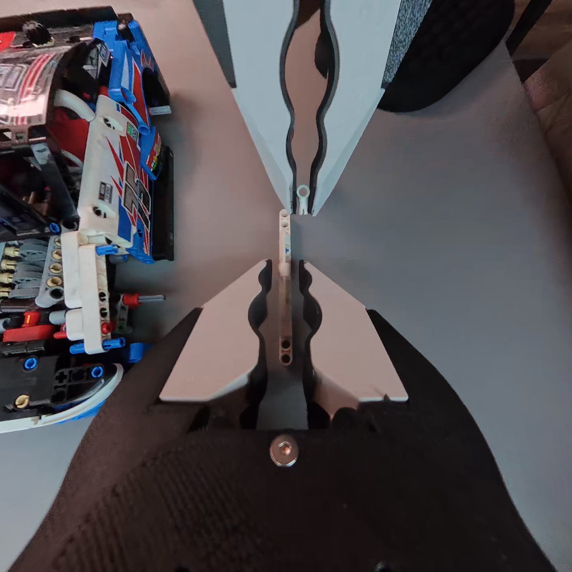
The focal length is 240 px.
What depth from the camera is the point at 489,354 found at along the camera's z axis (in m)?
0.141

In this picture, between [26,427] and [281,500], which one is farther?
[26,427]

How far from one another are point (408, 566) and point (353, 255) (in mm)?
145

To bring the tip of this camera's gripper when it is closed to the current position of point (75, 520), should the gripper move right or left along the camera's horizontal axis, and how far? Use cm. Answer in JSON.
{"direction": "left", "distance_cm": 3.8}

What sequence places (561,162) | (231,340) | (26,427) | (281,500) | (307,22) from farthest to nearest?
(307,22) > (561,162) > (26,427) > (231,340) > (281,500)

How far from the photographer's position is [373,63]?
9.4cm

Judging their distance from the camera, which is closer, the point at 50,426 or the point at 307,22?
the point at 50,426

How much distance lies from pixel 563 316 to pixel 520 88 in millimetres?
202

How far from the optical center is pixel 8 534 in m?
0.119

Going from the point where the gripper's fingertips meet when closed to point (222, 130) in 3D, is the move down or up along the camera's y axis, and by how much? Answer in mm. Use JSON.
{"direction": "up", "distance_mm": 117}

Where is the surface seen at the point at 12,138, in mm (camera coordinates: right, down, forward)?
(-127, -69, 112)

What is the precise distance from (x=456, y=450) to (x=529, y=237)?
183 mm

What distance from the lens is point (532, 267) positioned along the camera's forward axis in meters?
0.157

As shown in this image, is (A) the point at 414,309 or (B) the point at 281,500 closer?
(B) the point at 281,500

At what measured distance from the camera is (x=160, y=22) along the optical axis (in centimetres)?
25.0

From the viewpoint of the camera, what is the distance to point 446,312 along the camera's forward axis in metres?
0.150

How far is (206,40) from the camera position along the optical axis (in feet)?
0.786

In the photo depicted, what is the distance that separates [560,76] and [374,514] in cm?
31.9

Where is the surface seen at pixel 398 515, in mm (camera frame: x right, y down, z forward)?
(20, 40, 42)

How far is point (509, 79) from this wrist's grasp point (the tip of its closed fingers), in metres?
0.264

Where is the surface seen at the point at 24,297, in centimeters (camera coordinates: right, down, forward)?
(-14.1, 0.6, 13.0)

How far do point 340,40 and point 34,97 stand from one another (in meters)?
0.145

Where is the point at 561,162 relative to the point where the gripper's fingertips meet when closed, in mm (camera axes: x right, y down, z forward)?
(208, -79, 29)

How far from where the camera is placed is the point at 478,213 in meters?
0.171

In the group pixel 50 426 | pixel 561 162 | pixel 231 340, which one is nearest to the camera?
pixel 231 340

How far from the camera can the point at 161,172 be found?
18.3 cm

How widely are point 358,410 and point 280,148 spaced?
112mm
